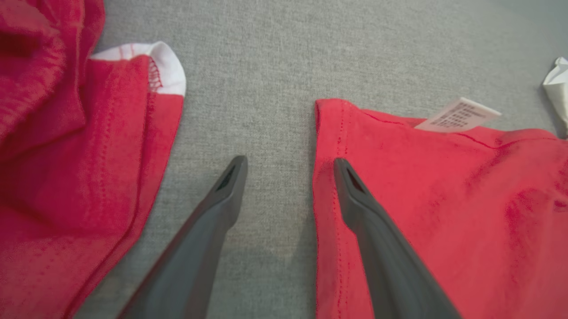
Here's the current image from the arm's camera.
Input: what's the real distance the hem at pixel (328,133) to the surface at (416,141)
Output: 63 mm
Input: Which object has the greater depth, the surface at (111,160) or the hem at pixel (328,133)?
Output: the hem at pixel (328,133)
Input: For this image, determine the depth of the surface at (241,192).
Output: 91 mm
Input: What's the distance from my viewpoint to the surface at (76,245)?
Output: 69 mm
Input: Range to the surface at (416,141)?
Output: 135 mm
